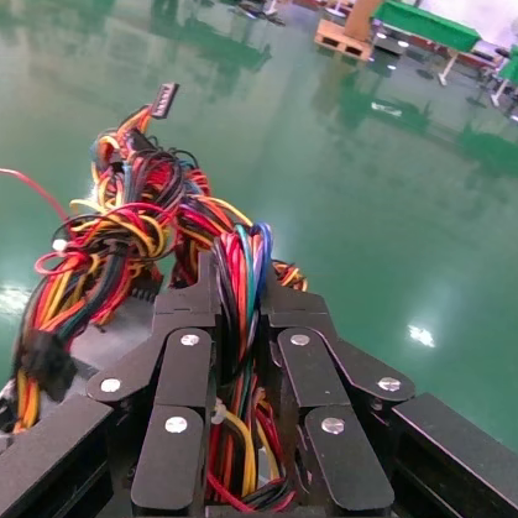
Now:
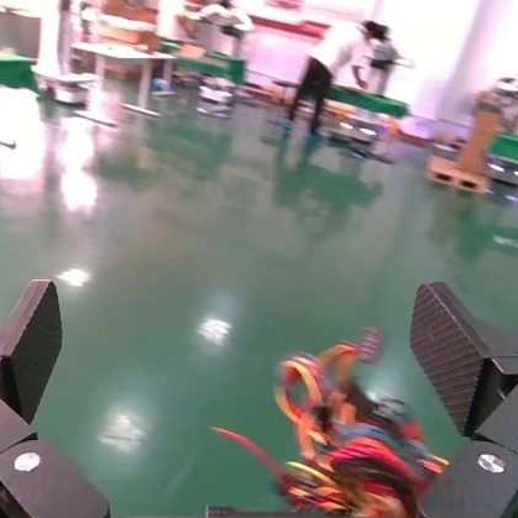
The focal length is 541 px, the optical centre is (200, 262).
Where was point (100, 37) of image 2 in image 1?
out of view
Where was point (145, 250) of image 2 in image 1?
[18, 103]
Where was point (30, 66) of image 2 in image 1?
out of view
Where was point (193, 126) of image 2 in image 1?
out of view
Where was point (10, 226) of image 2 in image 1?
out of view
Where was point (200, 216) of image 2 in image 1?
[80, 70]
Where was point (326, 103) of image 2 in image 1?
out of view
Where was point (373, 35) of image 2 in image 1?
out of view
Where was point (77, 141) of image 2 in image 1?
out of view
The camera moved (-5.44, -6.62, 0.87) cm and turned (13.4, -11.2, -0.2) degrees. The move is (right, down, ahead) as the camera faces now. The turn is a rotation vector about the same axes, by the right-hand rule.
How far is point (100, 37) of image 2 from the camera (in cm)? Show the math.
In image 1: out of view, so can't triangulate
Depth by eye ≈ 529.7 cm
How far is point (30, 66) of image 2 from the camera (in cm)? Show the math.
In image 1: out of view, so can't triangulate
Depth by eye ≈ 352.8 cm
